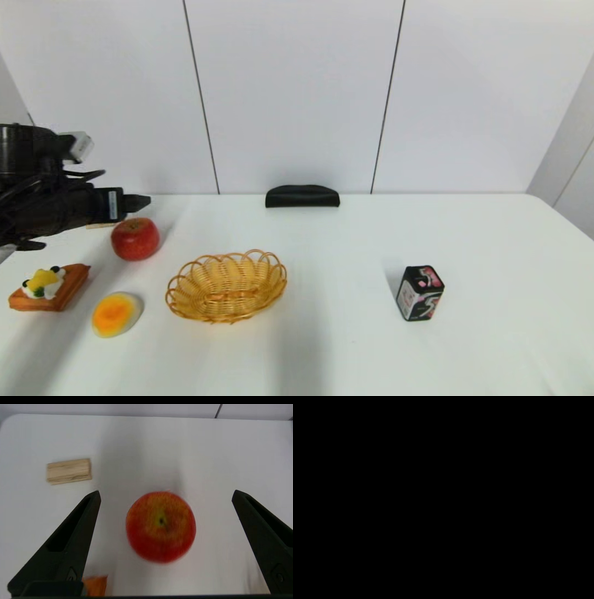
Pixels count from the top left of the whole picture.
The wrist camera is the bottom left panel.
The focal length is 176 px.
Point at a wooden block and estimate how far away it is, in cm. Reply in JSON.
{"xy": [68, 470], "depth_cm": 25.7}
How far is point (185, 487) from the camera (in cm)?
27.1
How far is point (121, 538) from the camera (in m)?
0.24
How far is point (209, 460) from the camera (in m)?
0.29
